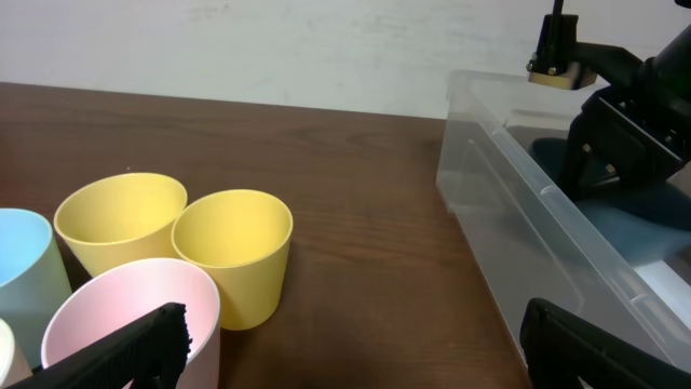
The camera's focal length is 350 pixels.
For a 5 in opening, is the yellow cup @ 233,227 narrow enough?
Yes

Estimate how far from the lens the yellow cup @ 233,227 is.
Approx. 11 in

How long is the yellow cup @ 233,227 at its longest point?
Approx. 4 in

